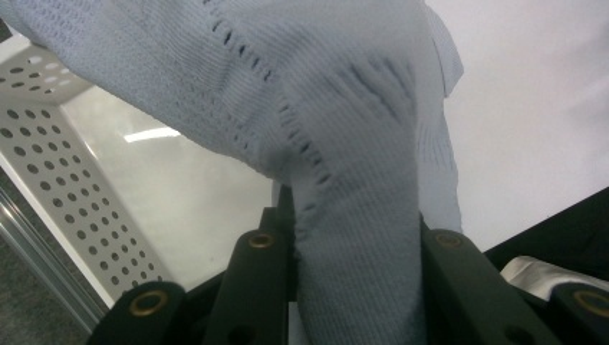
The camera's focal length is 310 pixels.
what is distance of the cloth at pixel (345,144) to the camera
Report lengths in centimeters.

Roughly 7.2 centimeters from the viewpoint.

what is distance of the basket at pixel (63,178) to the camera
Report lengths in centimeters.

Roughly 25.2 centimeters from the viewpoint.

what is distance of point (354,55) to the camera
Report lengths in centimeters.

Roughly 7.2 centimeters from the viewpoint.

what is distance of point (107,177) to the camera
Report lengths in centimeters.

Roughly 30.0 centimeters from the viewpoint.

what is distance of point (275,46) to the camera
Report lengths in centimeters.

Roughly 7.4 centimeters from the viewpoint.

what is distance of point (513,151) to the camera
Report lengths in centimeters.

Roughly 34.2 centimeters from the viewpoint.

